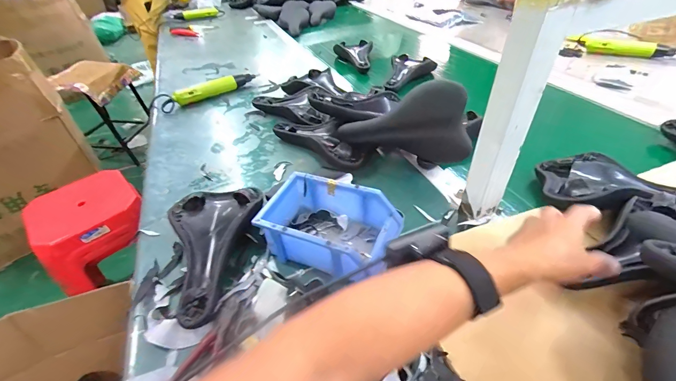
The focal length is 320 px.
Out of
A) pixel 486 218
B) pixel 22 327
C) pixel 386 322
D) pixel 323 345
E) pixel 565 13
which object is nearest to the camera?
pixel 323 345

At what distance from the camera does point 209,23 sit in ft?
5.474

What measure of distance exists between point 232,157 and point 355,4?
150.3cm

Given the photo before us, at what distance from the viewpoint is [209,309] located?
38.9 cm

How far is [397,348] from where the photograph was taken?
0.238 meters

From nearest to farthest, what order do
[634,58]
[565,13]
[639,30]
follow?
1. [565,13]
2. [634,58]
3. [639,30]

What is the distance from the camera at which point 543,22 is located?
1.044ft

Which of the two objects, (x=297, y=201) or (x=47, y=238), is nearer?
(x=297, y=201)

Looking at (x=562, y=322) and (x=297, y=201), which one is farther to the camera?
(x=297, y=201)

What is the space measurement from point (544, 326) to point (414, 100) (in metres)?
0.363

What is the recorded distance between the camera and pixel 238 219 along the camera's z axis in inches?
18.80

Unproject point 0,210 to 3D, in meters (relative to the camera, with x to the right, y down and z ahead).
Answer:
(-1.367, 0.081, 1.286)

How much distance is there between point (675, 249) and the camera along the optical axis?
0.293 metres

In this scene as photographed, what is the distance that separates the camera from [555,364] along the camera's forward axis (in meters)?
0.325

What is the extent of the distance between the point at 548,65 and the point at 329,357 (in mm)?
377

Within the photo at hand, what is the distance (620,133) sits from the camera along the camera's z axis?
2.300ft

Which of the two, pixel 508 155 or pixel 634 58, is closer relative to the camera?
pixel 508 155

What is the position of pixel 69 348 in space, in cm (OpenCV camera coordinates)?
(-61.4, 36.0, 72.7)

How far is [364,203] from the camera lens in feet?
1.542

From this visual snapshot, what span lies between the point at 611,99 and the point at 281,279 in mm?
943

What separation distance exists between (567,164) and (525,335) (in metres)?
0.340

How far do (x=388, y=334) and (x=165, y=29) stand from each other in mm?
1551

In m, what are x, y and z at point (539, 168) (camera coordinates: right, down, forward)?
(0.362, -0.040, 0.572)
